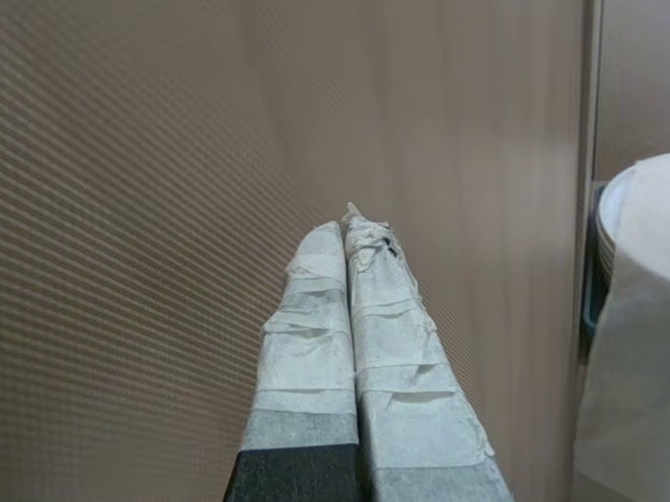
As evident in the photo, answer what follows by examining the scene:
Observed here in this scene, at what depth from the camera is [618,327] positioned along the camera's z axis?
1.701 ft

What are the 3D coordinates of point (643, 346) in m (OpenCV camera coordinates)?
(0.285, 0.089, 0.514)

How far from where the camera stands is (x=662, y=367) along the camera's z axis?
0.514 metres

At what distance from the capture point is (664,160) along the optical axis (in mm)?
632

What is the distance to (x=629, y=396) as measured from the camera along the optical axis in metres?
0.541

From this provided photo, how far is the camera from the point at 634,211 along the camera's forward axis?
0.569 metres

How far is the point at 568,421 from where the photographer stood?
586mm

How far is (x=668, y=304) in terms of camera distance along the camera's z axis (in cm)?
49.8

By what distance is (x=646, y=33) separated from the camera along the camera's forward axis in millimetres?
732

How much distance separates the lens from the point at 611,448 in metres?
0.584

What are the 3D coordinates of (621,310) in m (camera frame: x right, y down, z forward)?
(0.265, 0.056, 0.515)
